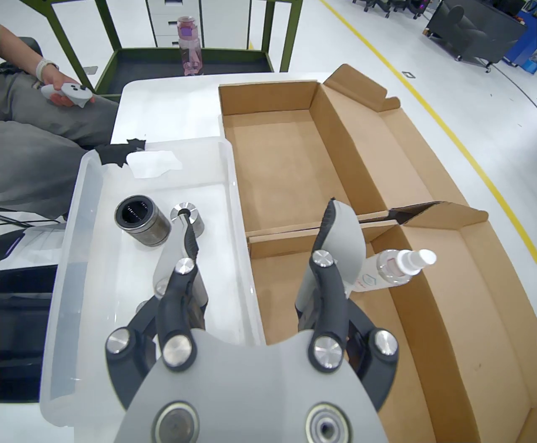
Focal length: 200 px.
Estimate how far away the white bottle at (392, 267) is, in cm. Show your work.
Actual span ≈ 4.0 cm
Endpoints: (389, 249), (396, 285)
Apparent span = √((396 - 389)² + (285 - 249)²) = 37 px
Depth = focal length · actual span / apparent span = 200 · 4.0 / 37 = 21.6 cm
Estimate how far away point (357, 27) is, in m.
2.308
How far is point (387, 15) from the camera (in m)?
2.647
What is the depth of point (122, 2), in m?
2.169
